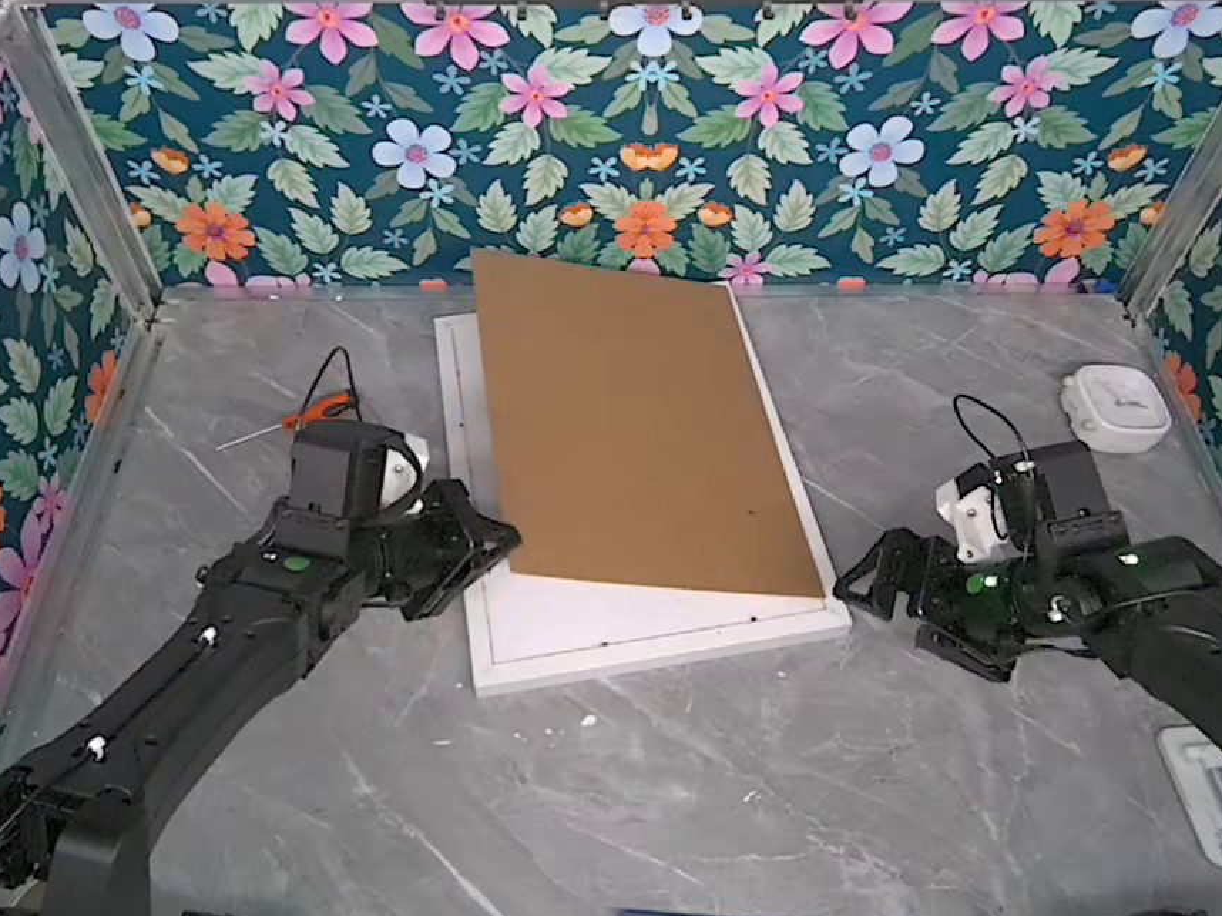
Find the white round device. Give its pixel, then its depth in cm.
(1111, 409), 107.4 cm
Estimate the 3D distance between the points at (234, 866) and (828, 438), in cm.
67.6
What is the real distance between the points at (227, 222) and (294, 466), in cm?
59.6
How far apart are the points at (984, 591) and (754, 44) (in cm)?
57.2
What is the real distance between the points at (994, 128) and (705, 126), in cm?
30.4
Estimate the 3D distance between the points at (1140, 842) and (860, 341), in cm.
55.9
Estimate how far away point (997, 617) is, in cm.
71.5
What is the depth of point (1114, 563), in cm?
61.3
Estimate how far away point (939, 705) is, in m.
0.92
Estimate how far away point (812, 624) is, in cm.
93.5
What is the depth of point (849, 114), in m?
1.08
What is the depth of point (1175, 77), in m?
1.05
